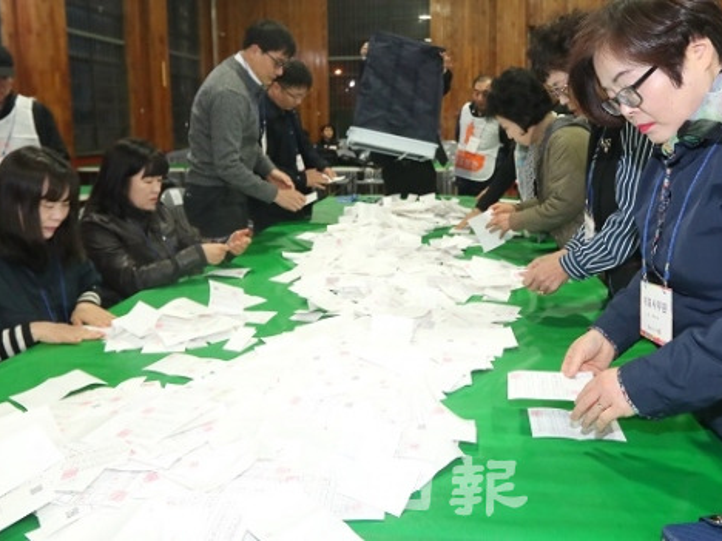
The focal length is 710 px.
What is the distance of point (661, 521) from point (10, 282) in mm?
1616

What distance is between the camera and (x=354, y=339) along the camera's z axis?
153 centimetres

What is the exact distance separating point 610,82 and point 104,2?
7.52 metres

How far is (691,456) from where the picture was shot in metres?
1.06

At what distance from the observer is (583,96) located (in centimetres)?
123

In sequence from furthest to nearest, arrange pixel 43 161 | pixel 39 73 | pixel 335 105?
pixel 335 105 > pixel 39 73 > pixel 43 161

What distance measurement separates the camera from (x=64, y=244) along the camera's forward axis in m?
1.95

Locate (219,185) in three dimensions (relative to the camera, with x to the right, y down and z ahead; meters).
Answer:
(-0.65, -0.39, 3.26)

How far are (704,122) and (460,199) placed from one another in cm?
326

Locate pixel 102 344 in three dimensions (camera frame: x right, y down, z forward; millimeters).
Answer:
(-601, 172, 1662)

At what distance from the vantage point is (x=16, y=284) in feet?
6.06

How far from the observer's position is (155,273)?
7.34 ft

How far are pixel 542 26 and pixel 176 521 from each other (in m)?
1.78

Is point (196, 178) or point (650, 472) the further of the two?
point (196, 178)

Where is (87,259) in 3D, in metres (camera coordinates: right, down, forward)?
(-0.79, -0.03, 2.07)

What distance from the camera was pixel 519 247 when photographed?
2.82 m

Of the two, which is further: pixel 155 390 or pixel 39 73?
pixel 39 73

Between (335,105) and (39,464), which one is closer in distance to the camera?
(39,464)

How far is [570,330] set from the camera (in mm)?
1740

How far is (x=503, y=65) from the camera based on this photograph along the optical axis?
29.6 ft

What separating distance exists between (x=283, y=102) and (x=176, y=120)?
5.49 m

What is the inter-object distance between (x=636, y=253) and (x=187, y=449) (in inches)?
50.9

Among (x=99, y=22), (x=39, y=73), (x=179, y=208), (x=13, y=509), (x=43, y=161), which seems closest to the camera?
(x=13, y=509)
